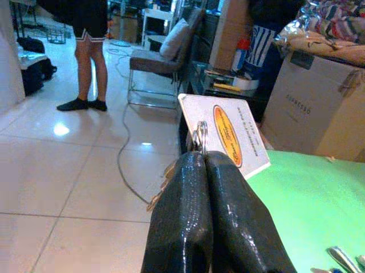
[request] Of the two, the white tag at (227,135) and point (219,165), which one is farther back?
[reply] The white tag at (227,135) is the more distant one.
[request] What's the range from the camera to point (264,9) in mm?
[reply] Depth: 1068 millimetres.
[request] distance from camera to point (266,11) in mm?
[reply] It's 1067 millimetres away.
[request] Let me know the depth of point (301,114). Give it in mm.
[reply] I'd estimate 728 millimetres.
[request] Which has the larger distance to the camera, point (194,161) or point (331,173)?
[reply] The farther one is point (331,173).
[request] Report the depth value at point (331,92). Give it in mm.
[reply] Around 622 millimetres.
